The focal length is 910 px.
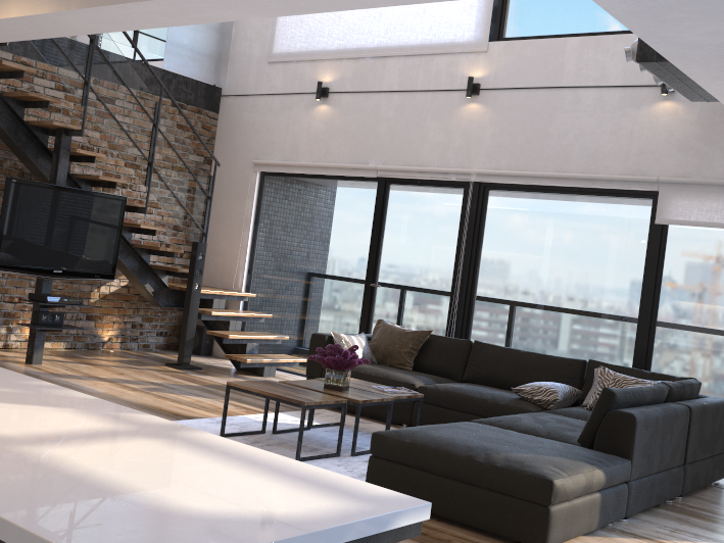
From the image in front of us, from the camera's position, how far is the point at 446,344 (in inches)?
298

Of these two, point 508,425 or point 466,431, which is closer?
point 466,431

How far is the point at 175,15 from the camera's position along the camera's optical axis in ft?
13.6

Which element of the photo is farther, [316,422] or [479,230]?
[479,230]

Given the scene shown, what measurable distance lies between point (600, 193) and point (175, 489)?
6.28m

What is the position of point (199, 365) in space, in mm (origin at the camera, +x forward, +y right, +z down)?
(8833, -1593, 927)

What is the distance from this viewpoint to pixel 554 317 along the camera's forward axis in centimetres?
765

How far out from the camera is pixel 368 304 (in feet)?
28.6

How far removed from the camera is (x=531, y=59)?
7.84 metres

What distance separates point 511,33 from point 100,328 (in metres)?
4.87

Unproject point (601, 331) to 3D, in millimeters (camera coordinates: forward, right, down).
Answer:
(7417, 1920, 477)

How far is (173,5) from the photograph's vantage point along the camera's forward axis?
3961 mm

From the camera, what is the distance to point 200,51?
31.5 feet

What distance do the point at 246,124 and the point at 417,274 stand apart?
8.91 ft

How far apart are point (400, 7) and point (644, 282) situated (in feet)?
11.5

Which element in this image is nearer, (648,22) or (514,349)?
(648,22)

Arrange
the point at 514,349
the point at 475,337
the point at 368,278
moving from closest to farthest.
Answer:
the point at 514,349 → the point at 475,337 → the point at 368,278

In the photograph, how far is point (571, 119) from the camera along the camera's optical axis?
760 centimetres

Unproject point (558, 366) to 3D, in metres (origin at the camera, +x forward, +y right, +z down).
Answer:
(7.00, 1.48, 0.72)

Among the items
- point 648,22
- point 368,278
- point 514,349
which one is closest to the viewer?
point 648,22

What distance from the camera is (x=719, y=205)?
6873 mm

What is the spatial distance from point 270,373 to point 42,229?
2634mm

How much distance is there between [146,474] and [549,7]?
6.92m
